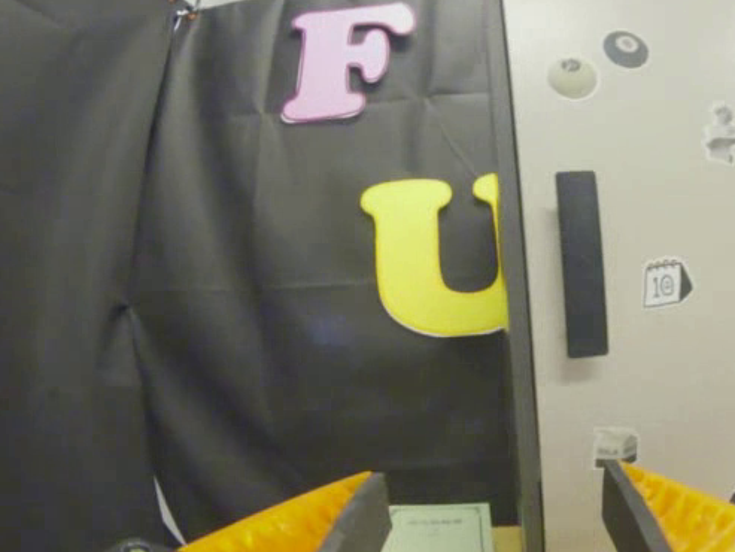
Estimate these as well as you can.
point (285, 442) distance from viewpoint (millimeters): 847
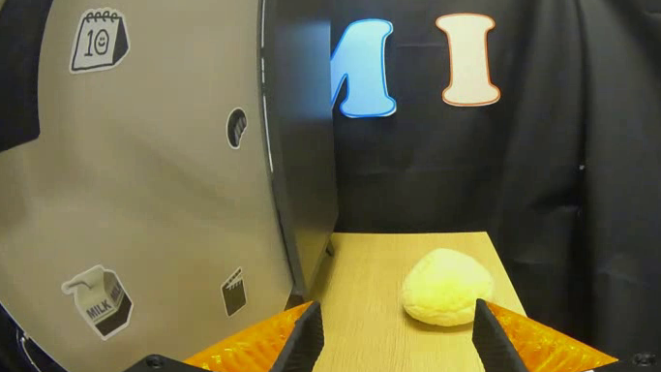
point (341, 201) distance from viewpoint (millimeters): 813
